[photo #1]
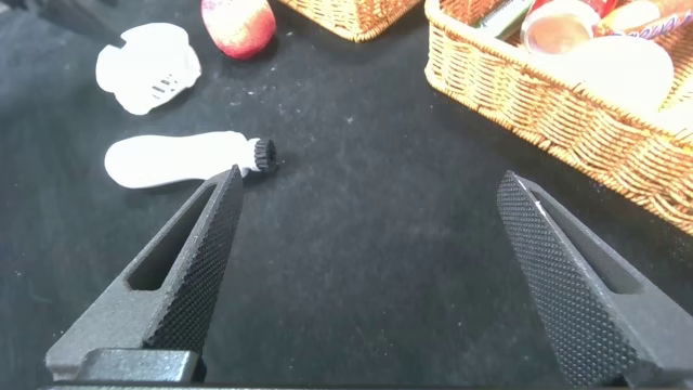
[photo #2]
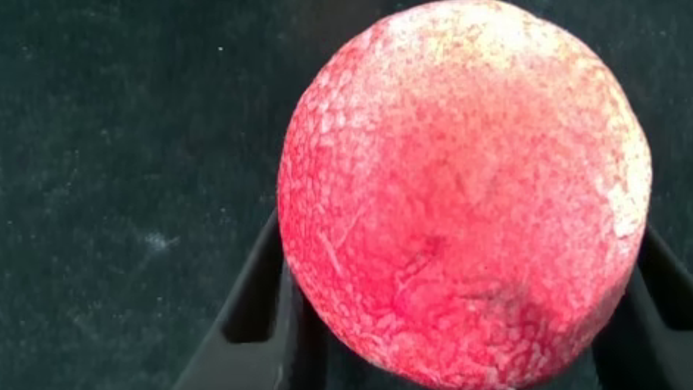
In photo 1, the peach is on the left.
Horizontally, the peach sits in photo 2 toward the right.
